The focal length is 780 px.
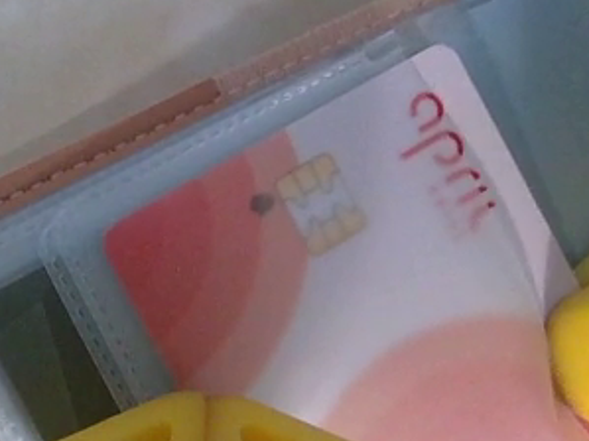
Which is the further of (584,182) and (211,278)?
(584,182)

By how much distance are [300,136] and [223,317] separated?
2.6 cm

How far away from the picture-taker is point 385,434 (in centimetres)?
10.6

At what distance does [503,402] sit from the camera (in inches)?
4.39

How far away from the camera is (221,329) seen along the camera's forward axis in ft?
0.32

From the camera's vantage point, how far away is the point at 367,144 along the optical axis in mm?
106

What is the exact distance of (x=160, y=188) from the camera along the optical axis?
96mm

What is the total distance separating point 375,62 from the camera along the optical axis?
0.366ft

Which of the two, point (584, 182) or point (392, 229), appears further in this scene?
point (584, 182)

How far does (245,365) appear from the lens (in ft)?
0.33

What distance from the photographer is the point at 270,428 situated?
0.08 m

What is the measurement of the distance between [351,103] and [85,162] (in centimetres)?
3.7

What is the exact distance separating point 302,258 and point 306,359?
0.50 inches

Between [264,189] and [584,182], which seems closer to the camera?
[264,189]

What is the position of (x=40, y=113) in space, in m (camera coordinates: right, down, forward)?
(-0.034, -0.014, 0.100)

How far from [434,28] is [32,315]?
0.242ft

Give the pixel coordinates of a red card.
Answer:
[371,325]

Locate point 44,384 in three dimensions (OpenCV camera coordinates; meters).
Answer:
(-0.030, 0.019, 0.090)

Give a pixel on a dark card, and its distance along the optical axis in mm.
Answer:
(40, 355), 90 mm
